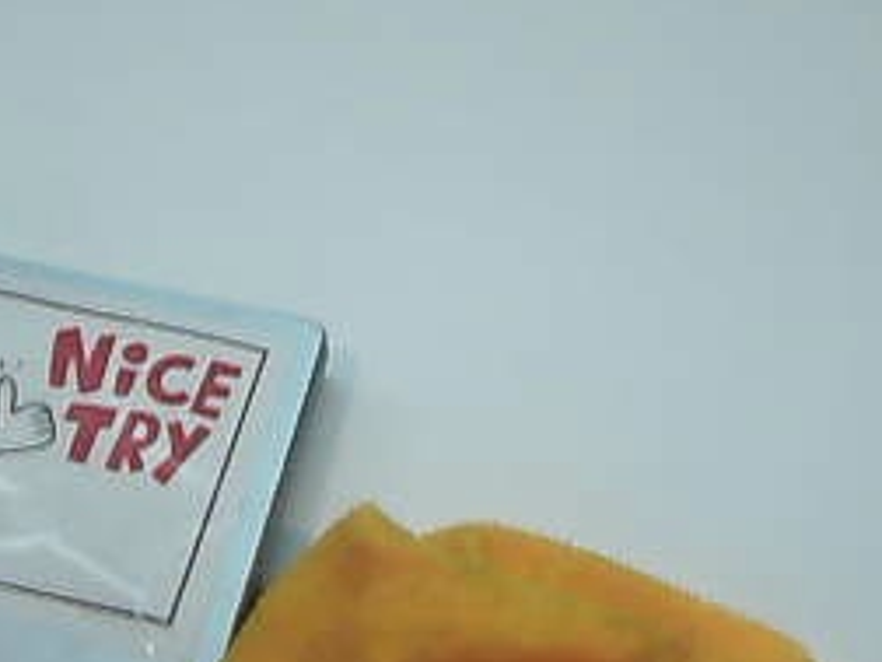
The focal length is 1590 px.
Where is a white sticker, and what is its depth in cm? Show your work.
Pixel: (64, 450)
Endpoints: (29, 595), (94, 308)
Apparent size = sqrt((94 - 29)^2 + (595 - 308)^2) = 294 px
True size: about 7.7 cm
Distance from the camera = focal length * true size / apparent size = 1590 * 7.7 / 294 = 41.6 cm
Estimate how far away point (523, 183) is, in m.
0.46
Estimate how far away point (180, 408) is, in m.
0.40
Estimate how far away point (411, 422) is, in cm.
42.0
